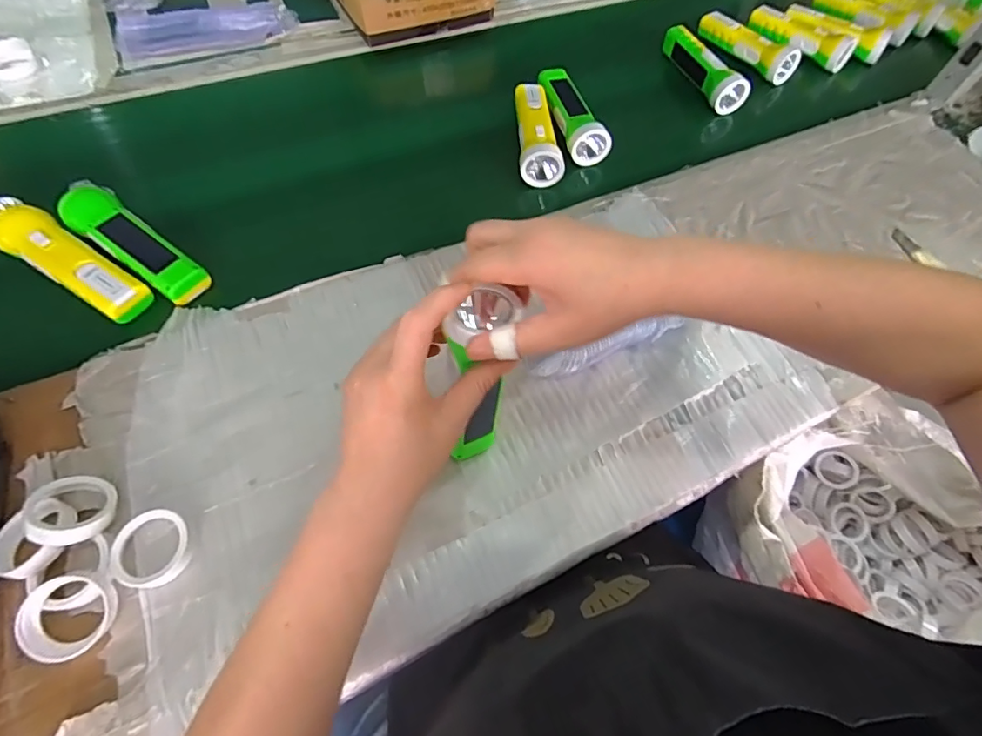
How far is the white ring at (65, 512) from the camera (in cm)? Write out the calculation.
Opposite edges: (21, 511), (116, 511)
Real span ≈ 7.1 cm
Apparent span = 116 - 21 = 95 px
Focal length ≈ 500 px
Depth = focal length · real span / apparent span = 500 · 7.1 / 95 = 37.4 cm
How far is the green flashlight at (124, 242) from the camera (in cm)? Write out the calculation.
Opposite edges: (66, 191), (205, 291)
Real span ≈ 17.4 cm
Apparent span = √((205 - 66)² + (291 - 191)²) = 171 px
Depth = focal length · real span / apparent span = 500 · 17.4 / 171 = 50.9 cm
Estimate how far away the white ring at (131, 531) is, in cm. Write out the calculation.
Opposite edges: (148, 510), (148, 589)
Real span ≈ 6.0 cm
Apparent span = 589 - 510 = 79 px
Depth = focal length · real span / apparent span = 500 · 6.0 / 79 = 38.0 cm
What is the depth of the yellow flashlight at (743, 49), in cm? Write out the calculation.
Opposite edges: (698, 24), (796, 70)
Real span ≈ 16.1 cm
Apparent span = √((796 - 698)² + (70 - 24)²) = 108 px
Depth = focal length · real span / apparent span = 500 · 16.1 / 108 = 74.5 cm
